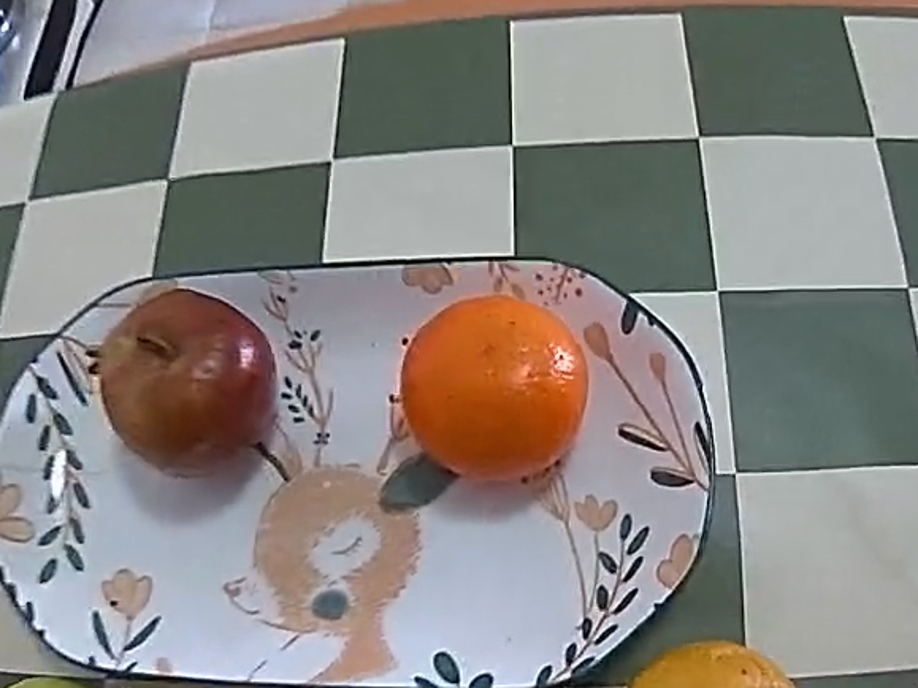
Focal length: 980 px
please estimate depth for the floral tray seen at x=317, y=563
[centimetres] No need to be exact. 35 cm
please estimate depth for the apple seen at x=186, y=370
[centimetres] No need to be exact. 32 cm
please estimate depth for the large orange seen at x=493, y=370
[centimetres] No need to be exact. 31 cm
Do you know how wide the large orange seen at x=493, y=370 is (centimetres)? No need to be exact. 6 cm
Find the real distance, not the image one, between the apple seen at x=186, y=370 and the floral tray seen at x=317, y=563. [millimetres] 85 mm
